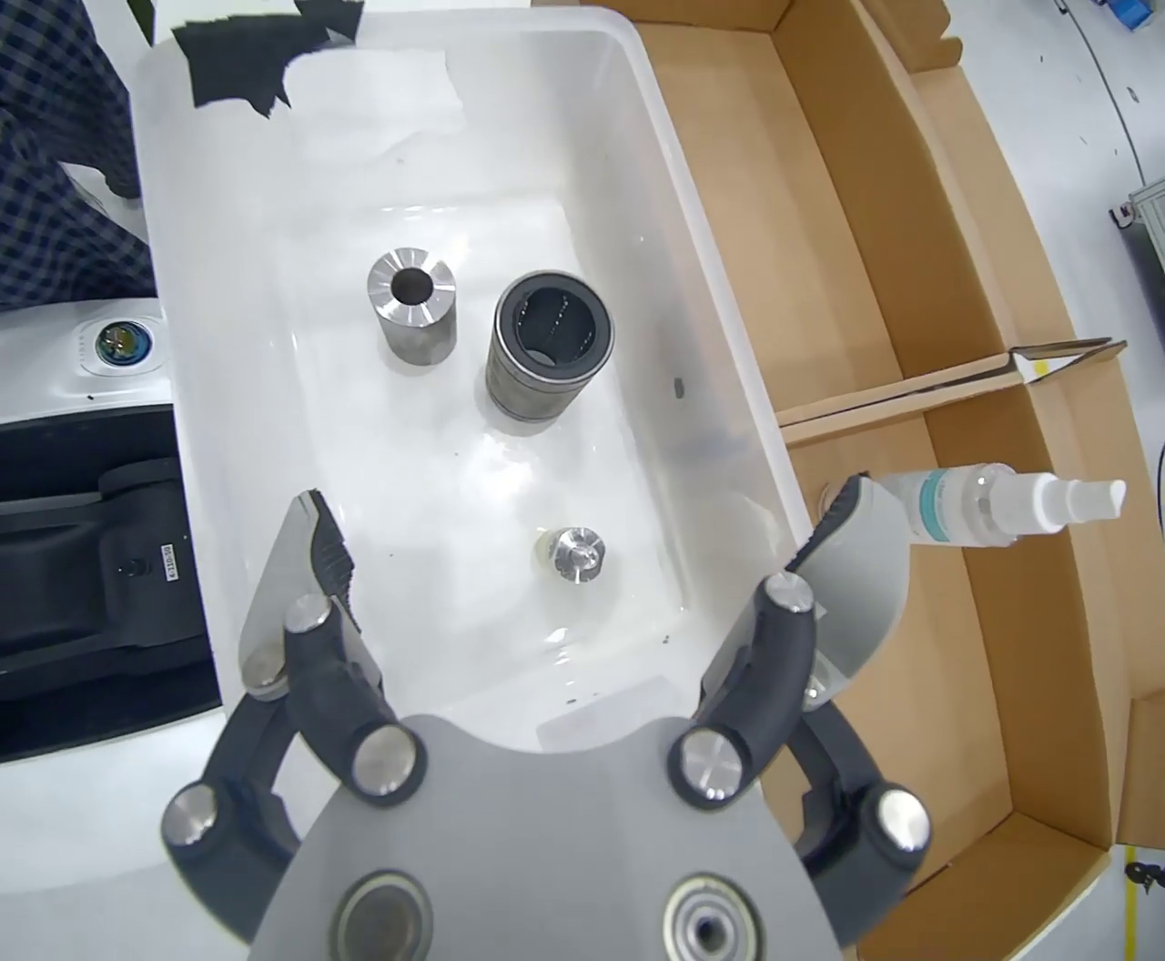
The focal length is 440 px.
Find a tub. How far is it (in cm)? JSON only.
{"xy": [710, 309], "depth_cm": 17.6}
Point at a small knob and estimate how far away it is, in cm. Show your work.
Position in the image: (578, 552)
Edges: (574, 527), (574, 582)
Apparent size = 582 − 527 = 55 px
Actual size ≈ 2.6 cm
Depth = focal length × actual size ÷ apparent size = 440 × 2.6 ÷ 55 = 20.8 cm
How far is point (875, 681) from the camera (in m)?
0.266
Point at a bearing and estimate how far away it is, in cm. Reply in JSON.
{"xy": [548, 348], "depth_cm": 24.0}
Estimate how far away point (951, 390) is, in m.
0.228
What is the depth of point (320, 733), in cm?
6.6
